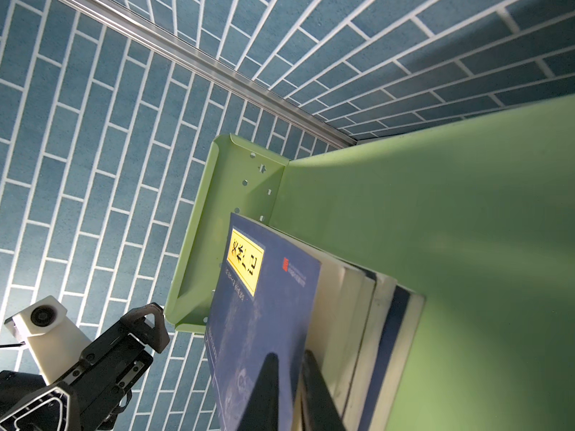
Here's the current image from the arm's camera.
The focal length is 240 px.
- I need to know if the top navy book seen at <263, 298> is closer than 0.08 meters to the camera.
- no
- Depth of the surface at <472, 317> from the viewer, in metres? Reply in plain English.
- Measured from the camera, the surface at <472, 317> is 0.088 meters away.
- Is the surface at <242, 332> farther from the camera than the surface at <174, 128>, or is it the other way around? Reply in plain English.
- Of the surface at <242, 332> and the surface at <174, 128>, the one with the larger depth is the surface at <174, 128>.
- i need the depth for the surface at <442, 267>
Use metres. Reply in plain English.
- The surface at <442, 267> has a depth from the camera of 0.102 meters.
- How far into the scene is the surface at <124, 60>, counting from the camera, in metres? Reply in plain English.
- The camera sees the surface at <124, 60> at a depth of 0.489 meters.
